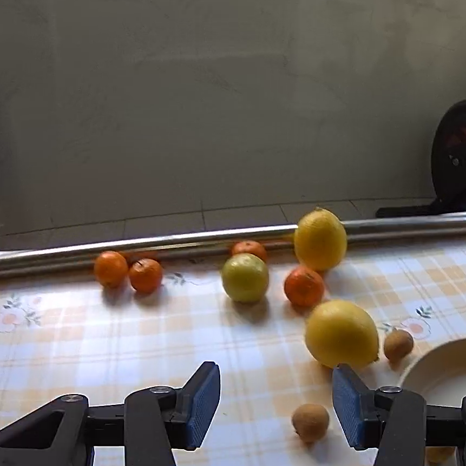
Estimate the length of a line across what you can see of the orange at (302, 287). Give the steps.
True span ~ 3.7 cm
Opposite edges: (290, 301), (317, 273)
Span in the image = sqrt((317 - 290)**2 + (301 - 273)**2) = 39 px
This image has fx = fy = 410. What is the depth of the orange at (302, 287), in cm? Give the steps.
Distance from the camera = focal length * true span / span in the image = 410 * 3.7 / 39 = 38.9 cm
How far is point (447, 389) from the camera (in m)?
0.309
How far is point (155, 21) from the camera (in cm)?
106.4
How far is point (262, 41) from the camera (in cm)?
118.4
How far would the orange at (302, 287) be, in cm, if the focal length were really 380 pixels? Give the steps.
Distance from the camera = focal length * true span / span in the image = 380 * 3.7 / 39 = 36.1 cm
